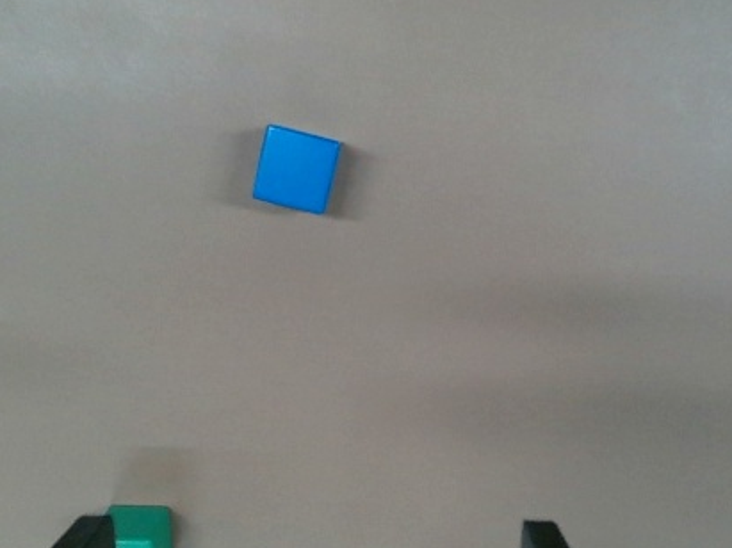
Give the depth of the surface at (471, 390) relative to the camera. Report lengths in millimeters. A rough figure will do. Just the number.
544
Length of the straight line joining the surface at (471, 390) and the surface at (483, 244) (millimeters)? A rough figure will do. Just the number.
117
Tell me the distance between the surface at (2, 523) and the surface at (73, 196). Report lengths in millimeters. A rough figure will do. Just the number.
284
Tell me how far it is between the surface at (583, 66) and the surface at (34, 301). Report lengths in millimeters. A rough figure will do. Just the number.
442
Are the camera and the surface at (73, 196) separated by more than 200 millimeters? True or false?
True.
